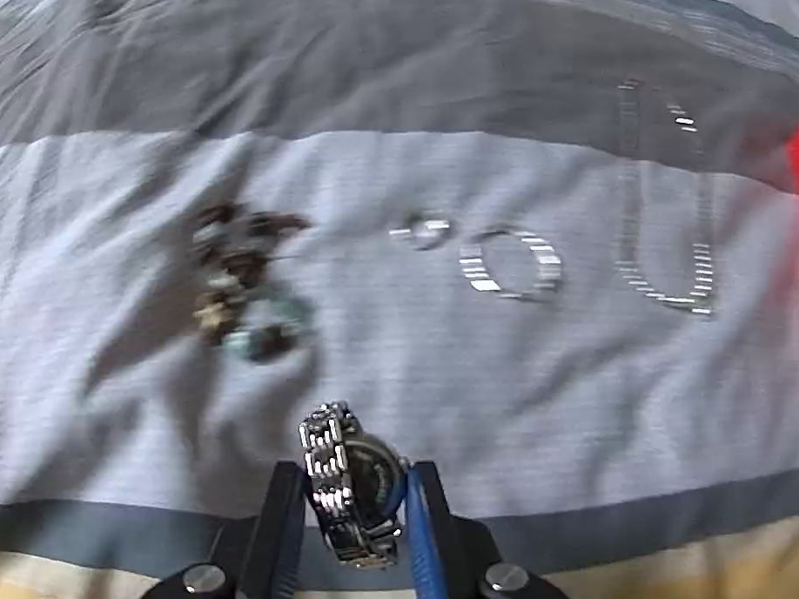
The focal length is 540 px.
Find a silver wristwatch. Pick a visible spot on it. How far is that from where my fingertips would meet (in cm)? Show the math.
Where the fingertips would meet: at (355, 477), depth: about 13.1 cm
Silver wristwatch: at (356, 472), depth: about 11.6 cm
Forward = object depth - fingertip depth = 11.6 - 13.1 = -1.5 cm
Right of the fingertips: about 0.0 cm
Down from the fingertips: about -0.5 cm
Total distance = sqrt(forward^2 + right^2 + down^2) = sqrt((-1.5)^2 + 0.0^2 + (-0.5)^2) = 1.6 cm
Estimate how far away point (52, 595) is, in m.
0.159
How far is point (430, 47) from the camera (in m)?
0.280
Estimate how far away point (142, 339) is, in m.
0.195
